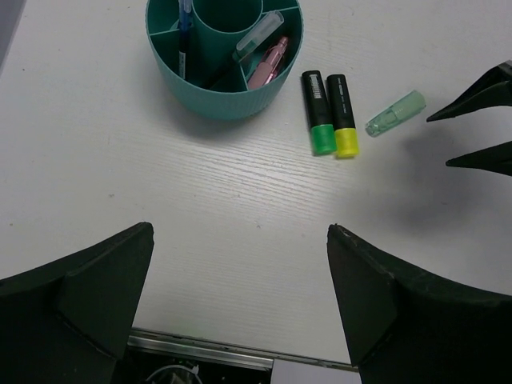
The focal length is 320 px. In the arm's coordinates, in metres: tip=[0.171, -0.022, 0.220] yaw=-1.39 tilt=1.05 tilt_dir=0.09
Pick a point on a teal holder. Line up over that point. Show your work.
Teal holder: at (222, 22)
Spot straight below the gripper: (218, 238)
Offset right in the image ≈ -0.004 m
Offset up in the image ≈ 0.215 m
Image right, in the arm's axes = (cos(yaw), sin(yaw)) = (cos(-1.39), sin(-1.39)) = (0.180, -0.984)
Image up, in the arm's axes = (-sin(yaw), cos(yaw)) = (0.984, 0.180)
Move = offset right × image right + offset up × image up = -0.004 × (0.180, -0.984) + 0.215 × (0.984, 0.180) = (0.211, 0.043) m
New position = tip + move = (0.171, -0.022) + (0.211, 0.043) = (0.382, 0.021) m
Length of the move = √(0.211² + 0.043²) = 0.215 m
Lined up before moving (within 0.02 m)? 0.215 ≥ 0.02, so no
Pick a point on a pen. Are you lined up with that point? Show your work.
Pen: at (273, 20)
Spot straight below the gripper: (218, 238)
Offset right in the image ≈ 0.033 m
Offset up in the image ≈ 0.167 m
Image right, in the arm's axes = (cos(yaw), sin(yaw)) = (cos(-1.39), sin(-1.39)) = (0.180, -0.984)
Image up, in the arm's axes = (-sin(yaw), cos(yaw)) = (0.984, 0.180)
Move = offset right × image right + offset up × image up = 0.033 × (0.180, -0.984) + 0.167 × (0.984, 0.180) = (0.170, -0.002) m
New position = tip + move = (0.171, -0.022) + (0.170, -0.002) = (0.341, -0.024) m
Length of the move = √(0.170² + (-0.002)²) = 0.170 m
Lined up (within 0.02 m)? 0.170 ≥ 0.02, so no
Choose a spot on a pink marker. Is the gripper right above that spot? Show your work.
Pink marker: at (266, 72)
Spot straight below the gripper: (218, 238)
Offset right in the image ≈ 0.044 m
Offset up in the image ≈ 0.175 m
Image right, in the arm's axes = (cos(yaw), sin(yaw)) = (cos(-1.39), sin(-1.39)) = (0.180, -0.984)
Image up, in the arm's axes = (-sin(yaw), cos(yaw)) = (0.984, 0.180)
Move = offset right × image right + offset up × image up = 0.044 × (0.180, -0.984) + 0.175 × (0.984, 0.180) = (0.180, -0.012) m
New position = tip + move = (0.171, -0.022) + (0.180, -0.012) = (0.351, -0.034) m
Length of the move = √(0.180² + (-0.012)²) = 0.180 m
Lined up (within 0.02 m)? 0.180 ≥ 0.02, so no
